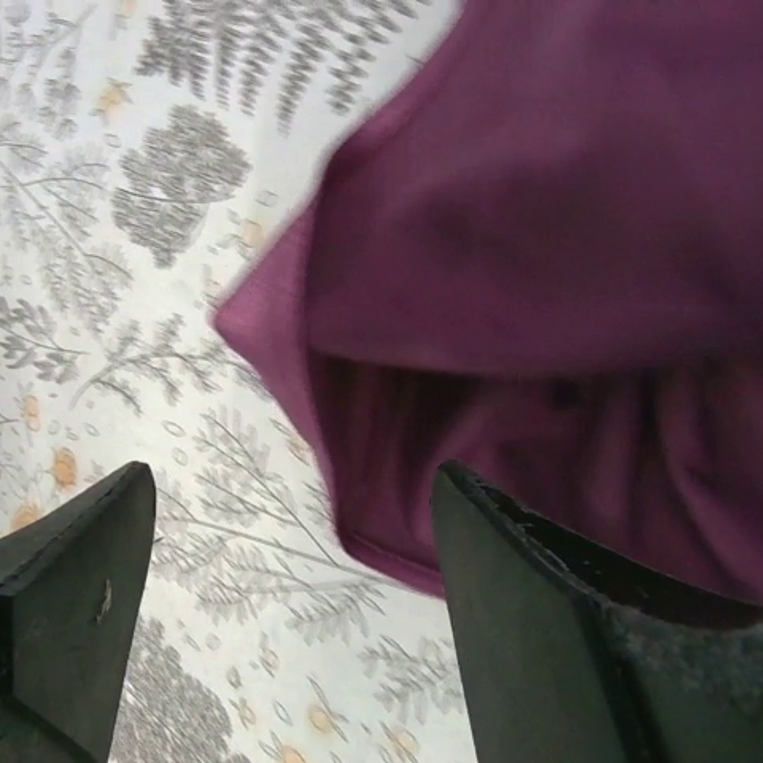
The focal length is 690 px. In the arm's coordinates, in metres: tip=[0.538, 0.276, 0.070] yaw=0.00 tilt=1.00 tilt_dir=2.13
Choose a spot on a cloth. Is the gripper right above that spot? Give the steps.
Cloth: at (604, 290)
Where the gripper would land: (393, 449)
Gap right in the image: about 0.056 m
Gap up in the image: about 0.039 m
Image right, in the arm's axes = (cos(yaw), sin(yaw)) = (cos(0.00), sin(0.00)) = (1.000, 0.000)
Image up, in the arm's axes = (-sin(yaw), cos(yaw)) = (0.000, 1.000)
Move = gap right * image right + gap up * image up = 0.056 * (1.000, 0.000) + 0.039 * (0.000, 1.000) = (0.056, 0.039) m
New position = tip + move = (0.538, 0.276) + (0.056, 0.039) = (0.594, 0.315) m
Distance to move = sqrt(0.056^2 + 0.039^2) = 0.068 m
Lined up (within 0.02 m)? 0.068 >= 0.02, so no
